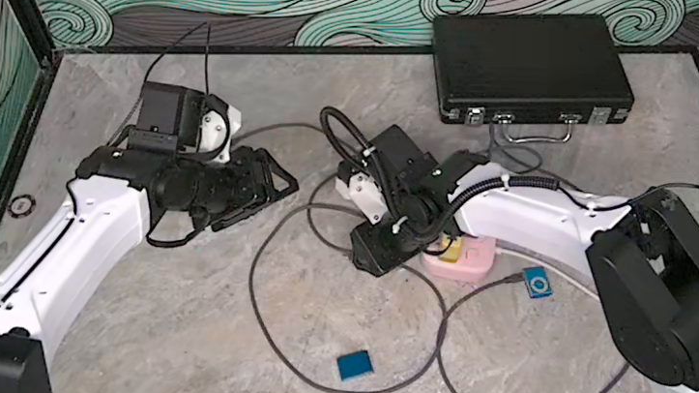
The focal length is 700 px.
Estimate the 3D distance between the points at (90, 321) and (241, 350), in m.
0.205
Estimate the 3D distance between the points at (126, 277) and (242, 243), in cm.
16.3
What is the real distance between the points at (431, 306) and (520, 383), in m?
0.144
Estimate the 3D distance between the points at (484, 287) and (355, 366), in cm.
20.5
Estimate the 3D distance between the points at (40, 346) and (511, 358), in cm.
62.5
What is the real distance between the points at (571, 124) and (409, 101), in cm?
26.1
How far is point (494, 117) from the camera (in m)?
1.107
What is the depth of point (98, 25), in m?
1.250
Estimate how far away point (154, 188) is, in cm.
61.4
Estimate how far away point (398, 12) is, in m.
1.225
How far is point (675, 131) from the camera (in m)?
1.130
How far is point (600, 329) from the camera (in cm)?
91.4
